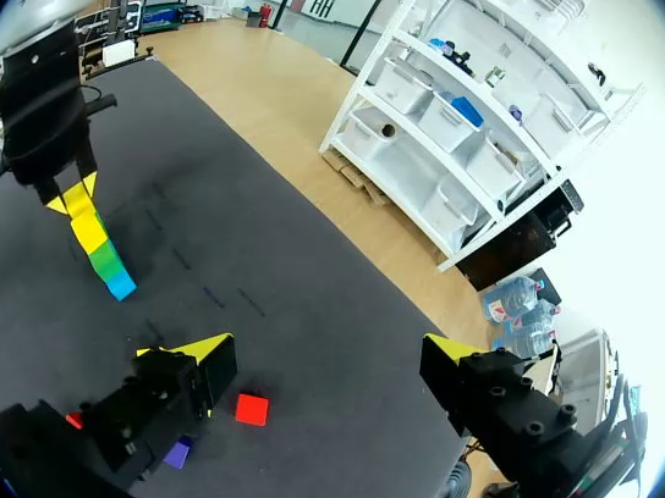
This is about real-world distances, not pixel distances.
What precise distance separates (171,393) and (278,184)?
387mm

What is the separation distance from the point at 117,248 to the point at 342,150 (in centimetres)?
145.1

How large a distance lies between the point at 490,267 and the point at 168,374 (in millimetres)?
1717

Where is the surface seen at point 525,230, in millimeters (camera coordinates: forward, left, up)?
(1166, -1087, 107)

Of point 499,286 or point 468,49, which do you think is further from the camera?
point 499,286

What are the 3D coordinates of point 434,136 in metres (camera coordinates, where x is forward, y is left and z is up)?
(1.151, -0.515, 0.575)

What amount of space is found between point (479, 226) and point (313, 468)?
5.345 ft

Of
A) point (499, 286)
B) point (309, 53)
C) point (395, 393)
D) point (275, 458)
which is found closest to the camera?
point (275, 458)

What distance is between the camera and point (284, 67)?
2142 millimetres

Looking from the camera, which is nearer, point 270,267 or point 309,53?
point 270,267

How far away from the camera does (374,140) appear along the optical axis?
1354 millimetres

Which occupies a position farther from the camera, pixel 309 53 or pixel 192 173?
pixel 309 53

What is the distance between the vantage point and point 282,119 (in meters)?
1.66

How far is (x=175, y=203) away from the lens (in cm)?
31.9

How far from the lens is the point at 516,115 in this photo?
0.87 m

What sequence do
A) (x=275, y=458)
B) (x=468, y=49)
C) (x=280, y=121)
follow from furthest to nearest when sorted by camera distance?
(x=280, y=121)
(x=468, y=49)
(x=275, y=458)

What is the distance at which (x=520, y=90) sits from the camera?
0.97 metres

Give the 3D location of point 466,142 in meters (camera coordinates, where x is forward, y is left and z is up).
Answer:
(1.271, -0.777, 0.626)

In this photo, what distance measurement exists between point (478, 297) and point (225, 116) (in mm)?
2108

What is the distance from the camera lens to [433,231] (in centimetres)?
143.7

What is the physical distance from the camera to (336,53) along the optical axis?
8.913 ft

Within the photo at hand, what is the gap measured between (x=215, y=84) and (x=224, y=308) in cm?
209.9

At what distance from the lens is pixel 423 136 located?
3.796ft
